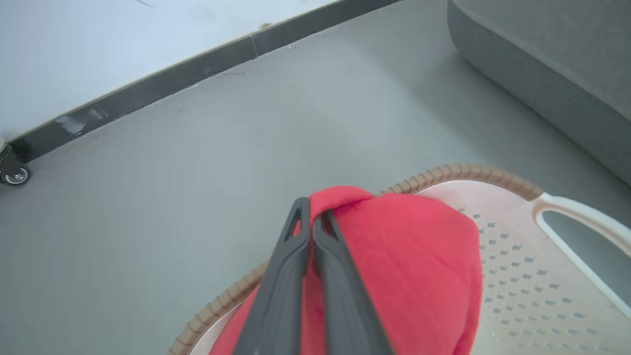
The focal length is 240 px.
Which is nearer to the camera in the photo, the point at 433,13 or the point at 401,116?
the point at 401,116

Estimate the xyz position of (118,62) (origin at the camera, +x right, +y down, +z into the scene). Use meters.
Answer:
(-0.341, -0.217, 0.396)

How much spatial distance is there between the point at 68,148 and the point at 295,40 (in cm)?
50.7

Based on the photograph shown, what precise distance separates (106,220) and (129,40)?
0.299 m

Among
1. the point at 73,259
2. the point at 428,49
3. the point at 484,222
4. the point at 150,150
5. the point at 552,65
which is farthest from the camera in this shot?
the point at 428,49

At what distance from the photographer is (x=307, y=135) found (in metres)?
0.416

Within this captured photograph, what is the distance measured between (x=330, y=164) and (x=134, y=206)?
31.9cm

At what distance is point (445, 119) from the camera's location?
0.418 metres

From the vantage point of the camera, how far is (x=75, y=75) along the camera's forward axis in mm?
377

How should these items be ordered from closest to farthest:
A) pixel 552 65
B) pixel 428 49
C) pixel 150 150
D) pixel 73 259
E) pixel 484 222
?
pixel 484 222 < pixel 552 65 < pixel 73 259 < pixel 150 150 < pixel 428 49

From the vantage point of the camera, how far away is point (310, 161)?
0.393 meters

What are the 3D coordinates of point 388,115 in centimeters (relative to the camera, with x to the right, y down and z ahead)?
(13.2, -13.0, 42.7)

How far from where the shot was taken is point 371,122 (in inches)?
16.65

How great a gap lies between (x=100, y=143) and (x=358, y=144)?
1.567 feet

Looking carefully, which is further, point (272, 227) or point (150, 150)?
point (150, 150)

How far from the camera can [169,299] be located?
0.307m

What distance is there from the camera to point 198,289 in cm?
31.1

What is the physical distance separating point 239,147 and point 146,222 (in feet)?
0.608

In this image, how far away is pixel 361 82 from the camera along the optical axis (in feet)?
1.533

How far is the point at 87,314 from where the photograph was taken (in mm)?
302

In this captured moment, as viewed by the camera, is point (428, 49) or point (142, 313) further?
point (428, 49)

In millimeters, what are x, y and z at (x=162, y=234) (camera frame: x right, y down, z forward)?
(-226, 69, 348)

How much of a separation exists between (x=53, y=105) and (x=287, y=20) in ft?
1.505
